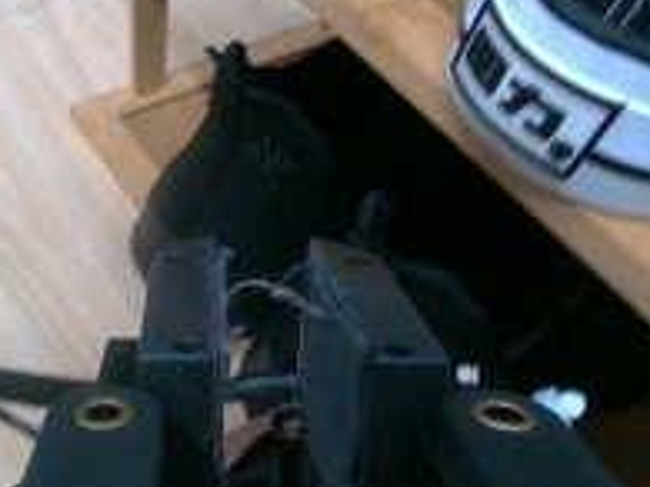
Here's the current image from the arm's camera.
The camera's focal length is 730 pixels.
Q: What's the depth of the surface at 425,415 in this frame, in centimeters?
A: Roughly 8.0 cm
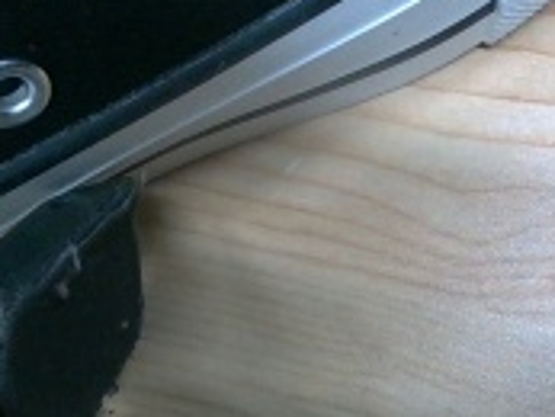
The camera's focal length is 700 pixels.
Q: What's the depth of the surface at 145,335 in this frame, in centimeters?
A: Roughly 10.9 cm
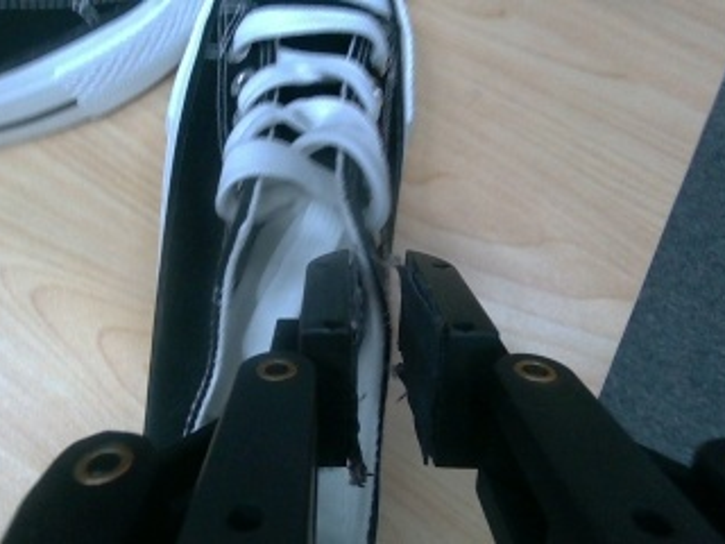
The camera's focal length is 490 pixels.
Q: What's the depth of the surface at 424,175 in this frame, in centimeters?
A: Roughly 21.1 cm
